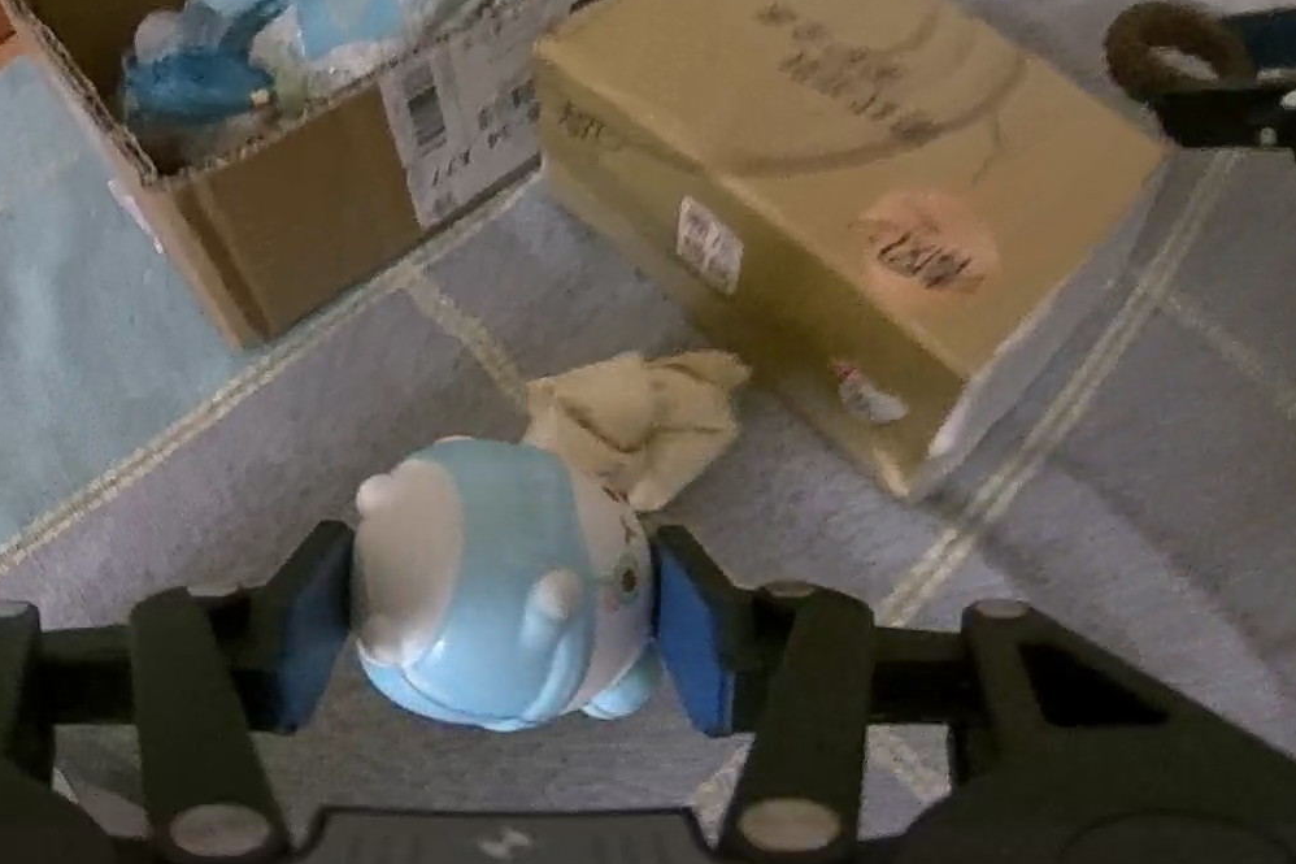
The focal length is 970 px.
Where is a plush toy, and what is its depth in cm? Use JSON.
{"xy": [504, 587], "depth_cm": 13.0}
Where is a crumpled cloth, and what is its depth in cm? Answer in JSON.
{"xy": [634, 406], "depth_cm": 19.9}
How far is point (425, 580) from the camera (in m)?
0.131
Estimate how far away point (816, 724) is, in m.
0.073
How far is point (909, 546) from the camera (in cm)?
20.5
